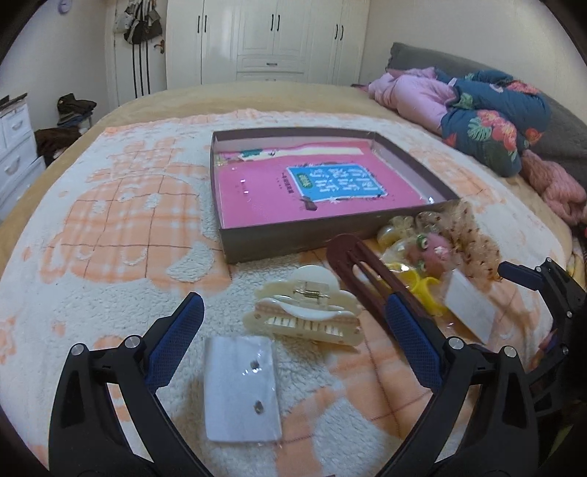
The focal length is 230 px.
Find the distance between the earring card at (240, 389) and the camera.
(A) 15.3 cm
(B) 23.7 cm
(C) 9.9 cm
(C)
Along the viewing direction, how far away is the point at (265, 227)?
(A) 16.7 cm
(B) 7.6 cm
(A)
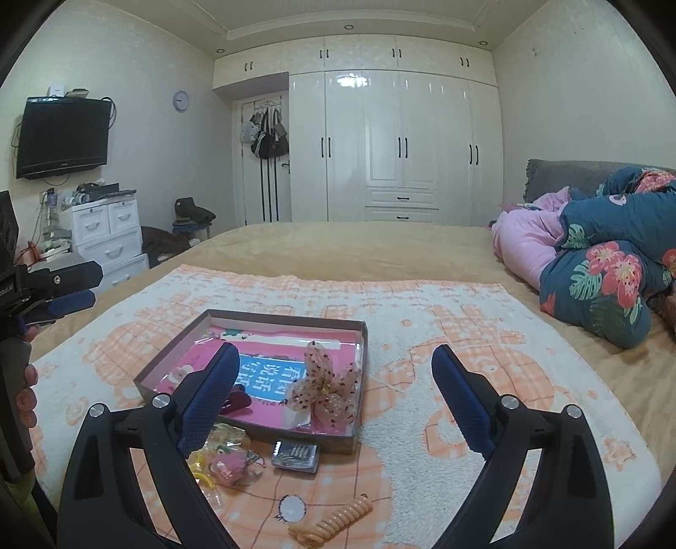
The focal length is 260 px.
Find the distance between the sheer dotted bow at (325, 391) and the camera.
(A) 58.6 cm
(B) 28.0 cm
(B)
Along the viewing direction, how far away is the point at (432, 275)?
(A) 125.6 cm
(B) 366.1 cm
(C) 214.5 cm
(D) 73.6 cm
(D)
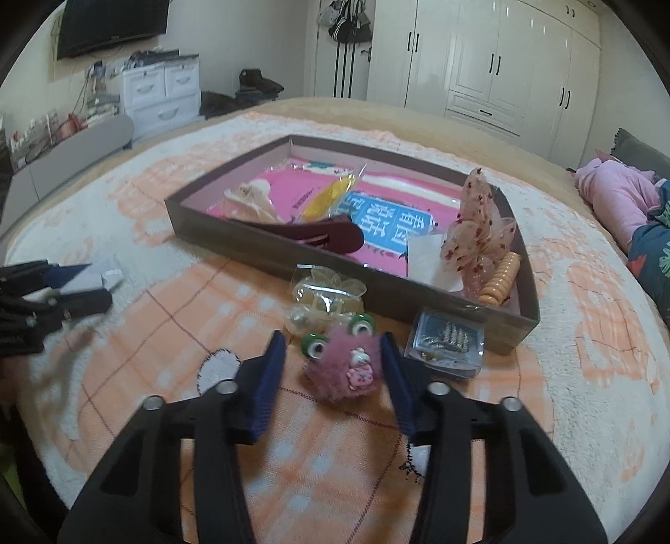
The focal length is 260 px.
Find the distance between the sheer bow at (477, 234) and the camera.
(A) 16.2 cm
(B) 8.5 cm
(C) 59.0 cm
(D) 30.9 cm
(A)
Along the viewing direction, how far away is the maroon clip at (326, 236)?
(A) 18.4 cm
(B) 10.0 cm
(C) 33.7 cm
(A)
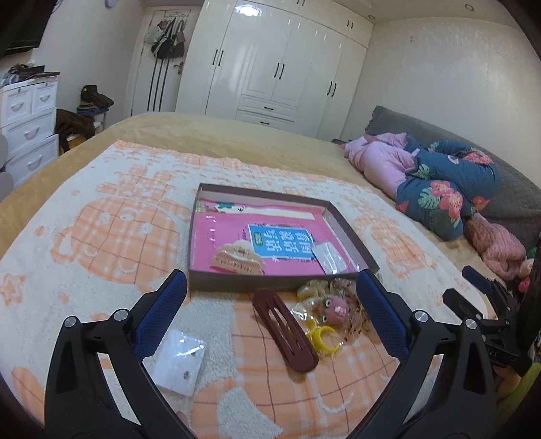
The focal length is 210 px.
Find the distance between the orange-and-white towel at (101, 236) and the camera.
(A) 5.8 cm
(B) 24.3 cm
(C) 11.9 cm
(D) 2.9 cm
(B)
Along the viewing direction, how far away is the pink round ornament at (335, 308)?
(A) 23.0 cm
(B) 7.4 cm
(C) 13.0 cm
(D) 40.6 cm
(A)
